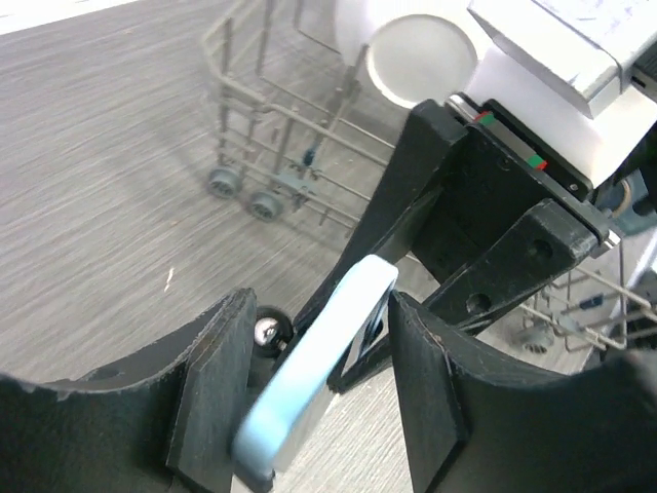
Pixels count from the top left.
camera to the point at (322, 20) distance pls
around 59.6 cm
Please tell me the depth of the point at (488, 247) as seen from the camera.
around 17.1 cm
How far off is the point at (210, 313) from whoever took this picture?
around 11.5 cm
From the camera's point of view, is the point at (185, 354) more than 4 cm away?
yes
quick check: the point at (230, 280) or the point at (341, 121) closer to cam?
the point at (230, 280)
